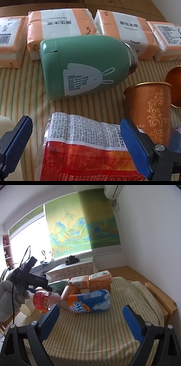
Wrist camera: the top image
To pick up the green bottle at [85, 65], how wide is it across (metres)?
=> I'd estimate 0.067 metres.
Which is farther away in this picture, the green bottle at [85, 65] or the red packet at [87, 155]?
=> It would be the green bottle.
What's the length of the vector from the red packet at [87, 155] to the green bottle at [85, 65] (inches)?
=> Approximately 3.5 inches.
